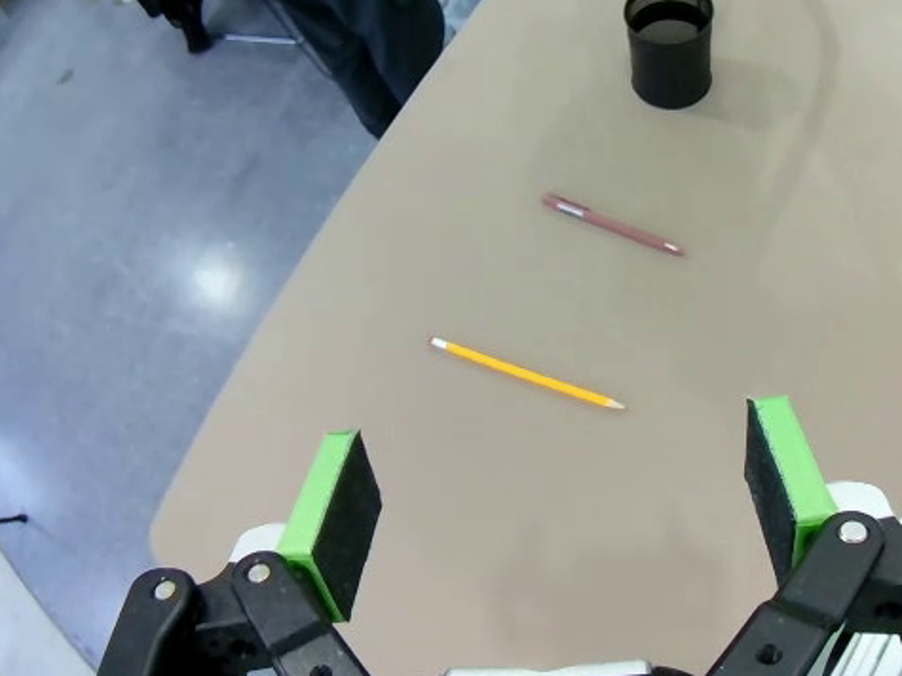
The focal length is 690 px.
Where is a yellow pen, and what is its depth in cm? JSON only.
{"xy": [528, 375], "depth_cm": 58.1}
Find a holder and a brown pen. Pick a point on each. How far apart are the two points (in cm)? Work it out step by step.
Holder: pixel (669, 42), depth ≈ 58.6 cm
Brown pen: pixel (612, 226), depth ≈ 62.7 cm
Difference across the image ≈ 16.9 cm
Depth difference = 62.7 - 58.6 = 4.1 cm
Distance = √(difference across the image² + depth difference²) = √(16.9² + 4.1²) = 17.4 cm
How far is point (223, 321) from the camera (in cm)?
177.9
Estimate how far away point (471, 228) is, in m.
0.654
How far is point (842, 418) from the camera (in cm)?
52.0
